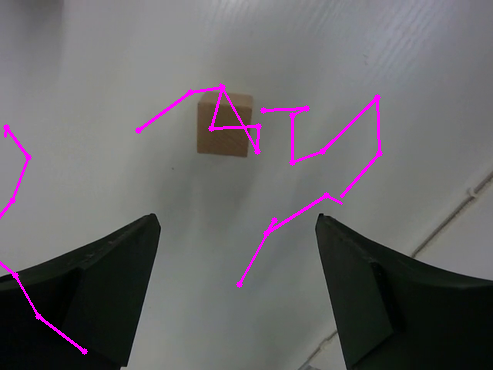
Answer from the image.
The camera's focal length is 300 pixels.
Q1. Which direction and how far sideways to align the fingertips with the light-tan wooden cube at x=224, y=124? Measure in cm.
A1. My estimate is 0.7 centimetres left.

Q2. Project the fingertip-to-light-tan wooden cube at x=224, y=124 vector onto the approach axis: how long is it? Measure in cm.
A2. Approximately 5.1 centimetres.

